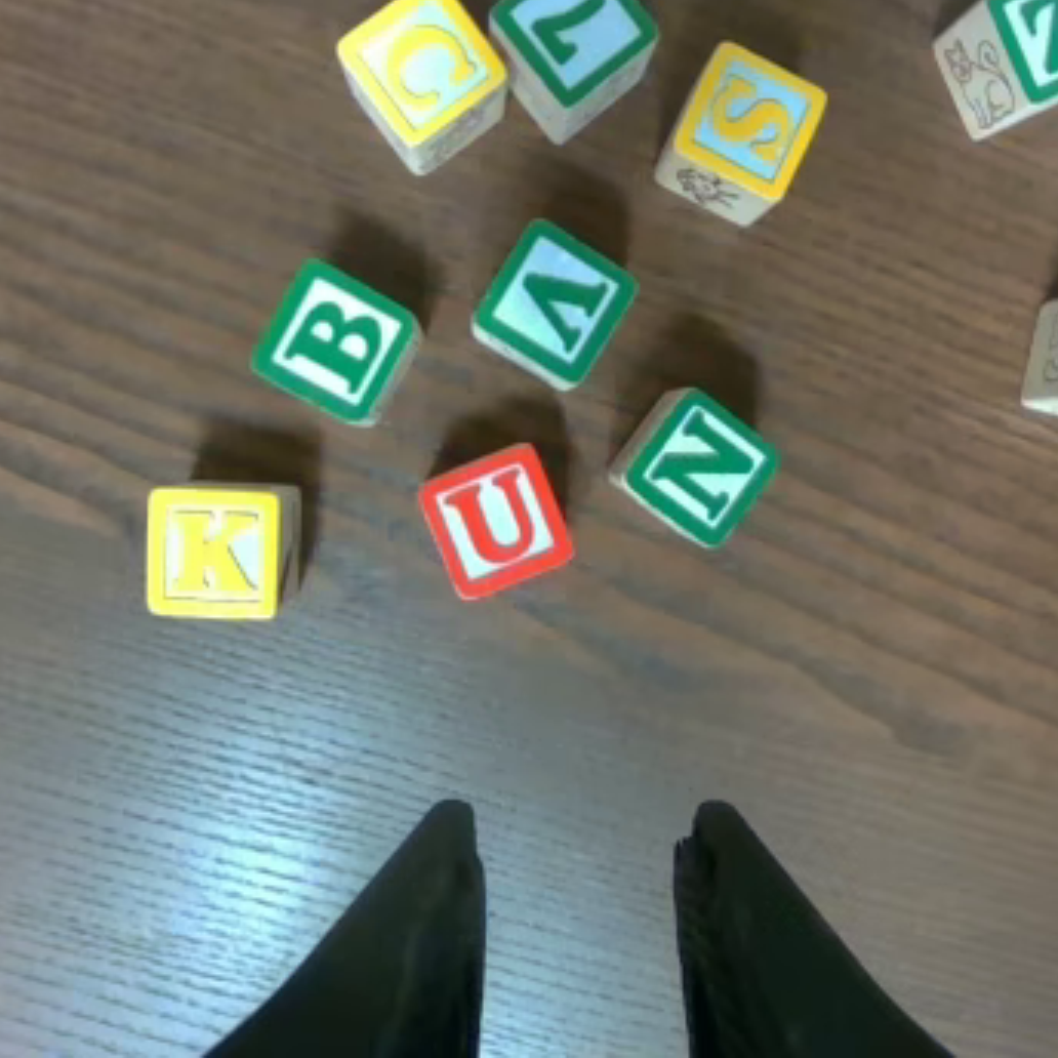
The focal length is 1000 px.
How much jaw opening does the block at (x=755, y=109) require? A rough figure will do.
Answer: 3 cm
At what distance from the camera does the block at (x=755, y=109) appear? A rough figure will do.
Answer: 24 cm
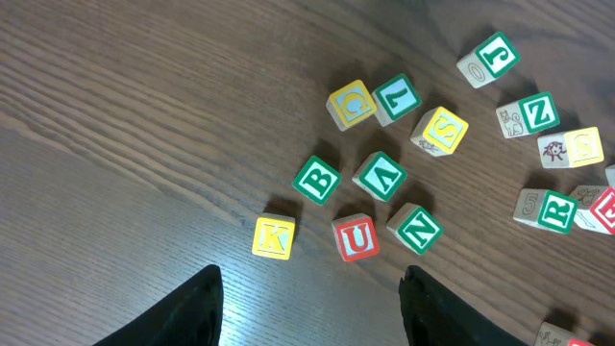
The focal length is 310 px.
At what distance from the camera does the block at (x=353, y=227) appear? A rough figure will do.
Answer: 25 cm
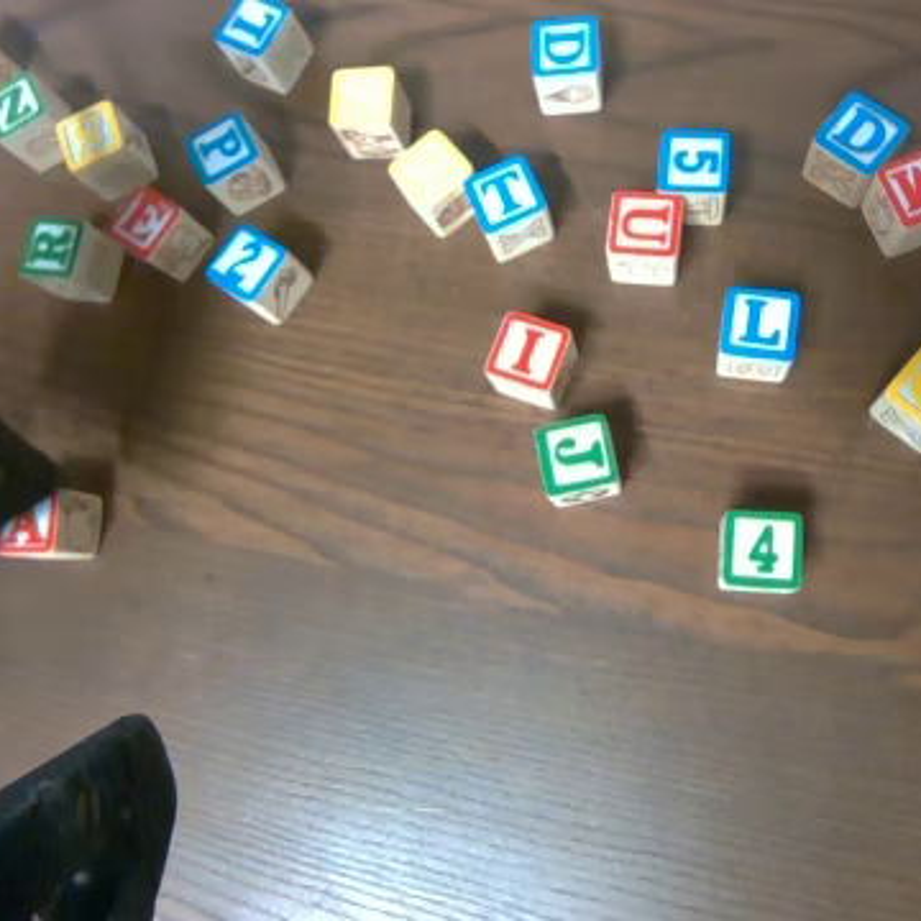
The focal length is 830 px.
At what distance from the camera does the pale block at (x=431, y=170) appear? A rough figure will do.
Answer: 37 cm
